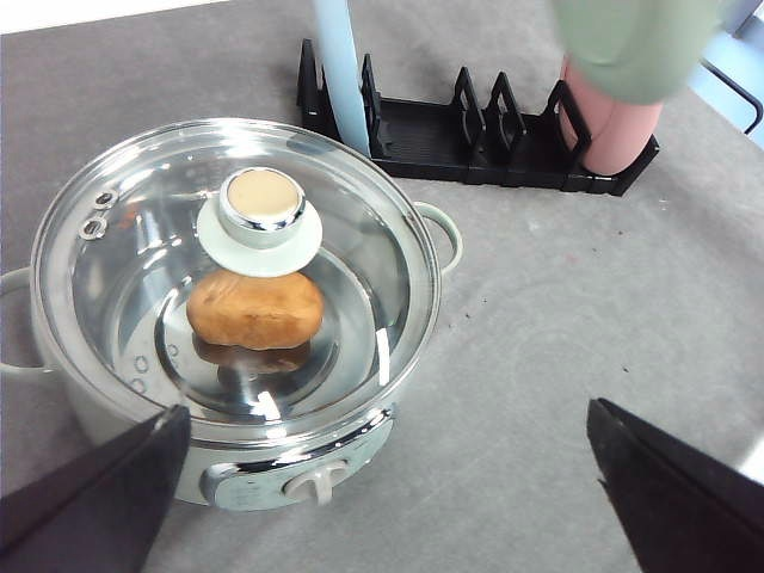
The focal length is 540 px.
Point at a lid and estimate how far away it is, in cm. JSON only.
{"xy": [125, 245], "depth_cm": 36.9}
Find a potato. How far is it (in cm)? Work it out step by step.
Location: (253, 313)
Endpoints: (186, 307), (322, 313)
Size in pixels = sqrt((322 - 186)^2 + (313 - 307)^2) = 136 px
Physical size ≈ 9.3 cm
Depth = focal length * physical size / size in pixels = 540 * 9.3 / 136 = 36.9 cm
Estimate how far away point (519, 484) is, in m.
0.45
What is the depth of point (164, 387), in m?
0.39
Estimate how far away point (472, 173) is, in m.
0.63
